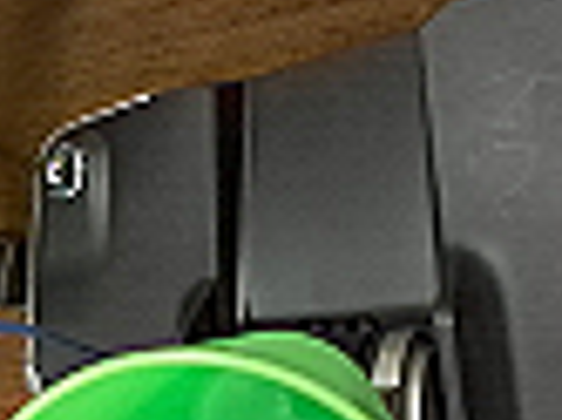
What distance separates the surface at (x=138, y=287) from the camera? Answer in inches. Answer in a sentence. Relative to the camera, the surface at (x=138, y=287) sits at a depth of 22.0 in.
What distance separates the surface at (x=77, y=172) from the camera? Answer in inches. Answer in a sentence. Relative to the camera, the surface at (x=77, y=172) sits at a depth of 24.1 in.
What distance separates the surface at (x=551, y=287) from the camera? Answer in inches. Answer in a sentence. Relative to the camera, the surface at (x=551, y=287) sits at a depth of 14.7 in.
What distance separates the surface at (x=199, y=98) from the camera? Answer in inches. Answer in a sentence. Relative to the camera, the surface at (x=199, y=98) sits at a depth of 22.4 in.
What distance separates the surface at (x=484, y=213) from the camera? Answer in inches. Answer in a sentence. Relative to the camera, the surface at (x=484, y=213) sits at a depth of 15.9 in.
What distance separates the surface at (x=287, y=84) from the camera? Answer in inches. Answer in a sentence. Relative to the camera, the surface at (x=287, y=84) sits at a depth of 22.7 in.
